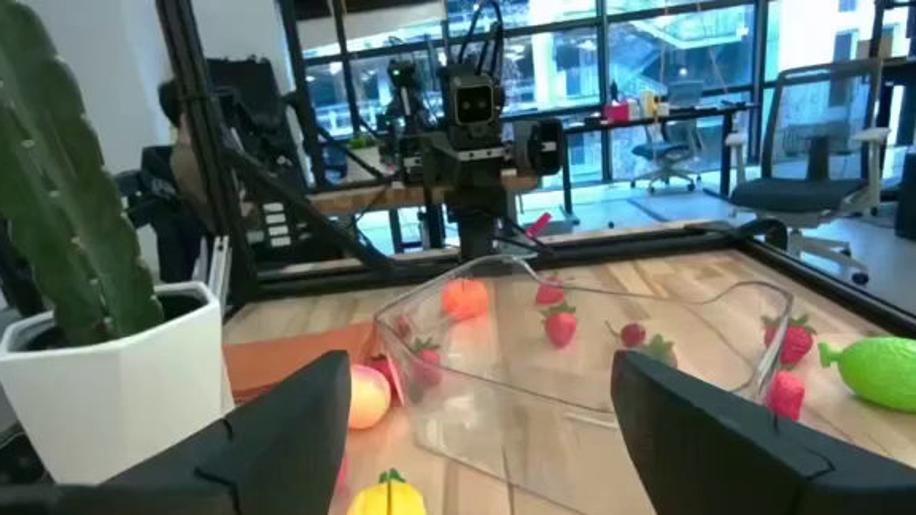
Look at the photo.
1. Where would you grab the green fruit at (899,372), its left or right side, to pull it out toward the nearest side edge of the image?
Right
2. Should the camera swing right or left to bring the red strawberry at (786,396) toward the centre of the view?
Right
